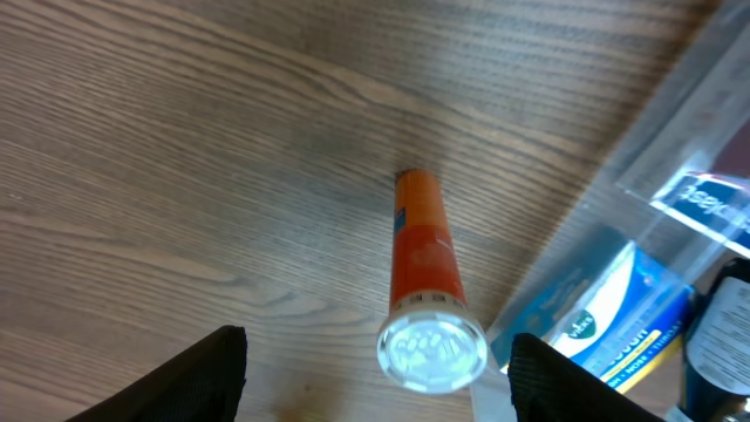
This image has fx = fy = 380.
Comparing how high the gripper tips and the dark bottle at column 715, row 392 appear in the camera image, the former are higher.
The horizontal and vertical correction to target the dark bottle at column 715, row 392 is 18 centimeters right and 10 centimeters down.
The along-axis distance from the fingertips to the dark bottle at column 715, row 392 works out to 7 centimeters.
